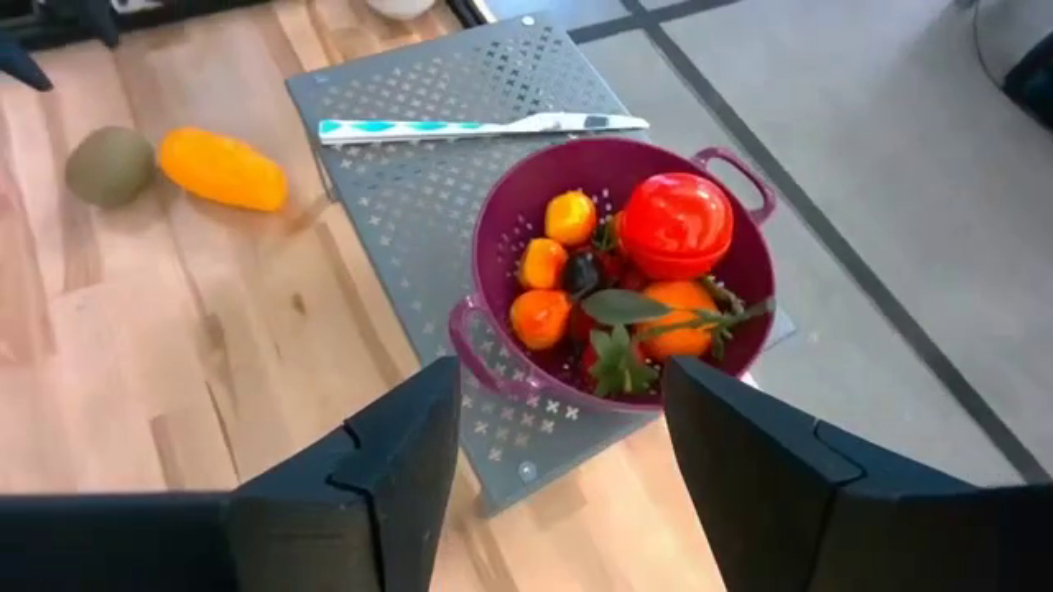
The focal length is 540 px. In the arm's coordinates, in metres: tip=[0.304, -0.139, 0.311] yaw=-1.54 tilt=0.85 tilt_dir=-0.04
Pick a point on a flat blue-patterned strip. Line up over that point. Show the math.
Flat blue-patterned strip: pixel (474, 125)
Spot straight below the gripper: (513, 501)
Error right in the picture ≈ -0.030 m
Error up in the picture ≈ 0.240 m
Picture right, in the arm's axes = (cos(yaw), sin(yaw)) = (cos(-1.54), sin(-1.54)) = (0.031, -1.000)
Picture up, in the arm's axes = (-sin(yaw), cos(yaw)) = (1.000, 0.031)
Move = error right * picture right + error up * picture up = -0.030 * (0.031, -1.000) + 0.240 * (1.000, 0.031) = (0.239, 0.037) m
New position = tip + move = (0.304, -0.139) + (0.239, 0.037) = (0.543, -0.102) m
Length of the move = sqrt(0.239^2 + 0.037^2) = 0.242 m
Lined up before moving (within 0.02 m)? 0.242 >= 0.02, so no
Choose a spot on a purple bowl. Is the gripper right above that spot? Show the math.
Purple bowl: pixel (496, 247)
Spot straight below the gripper: (513, 501)
Error right in the picture ≈ -0.013 m
Error up in the picture ≈ 0.120 m
Picture right, in the arm's axes = (cos(yaw), sin(yaw)) = (cos(-1.54), sin(-1.54)) = (0.031, -1.000)
Picture up, in the arm's axes = (-sin(yaw), cos(yaw)) = (1.000, 0.031)
Move = error right * picture right + error up * picture up = -0.013 * (0.031, -1.000) + 0.120 * (1.000, 0.031) = (0.120, 0.017) m
New position = tip + move = (0.304, -0.139) + (0.120, 0.017) = (0.424, -0.122) m
Length of the move = sqrt(0.120^2 + 0.017^2) = 0.121 m
Lined up (within 0.02 m)? 0.121 >= 0.02, so no
